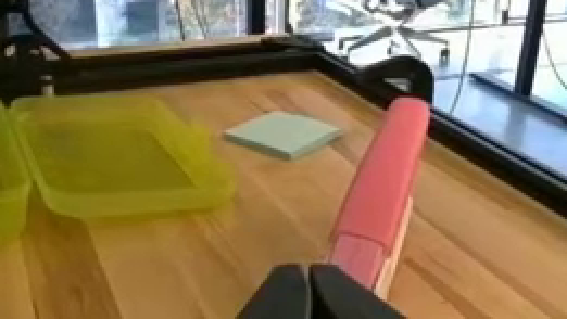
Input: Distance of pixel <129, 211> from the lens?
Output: 47.4 centimeters
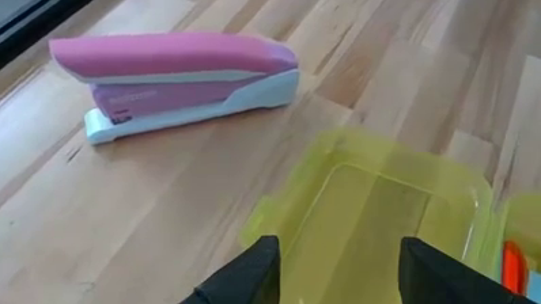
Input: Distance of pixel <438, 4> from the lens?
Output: 50.4 centimeters
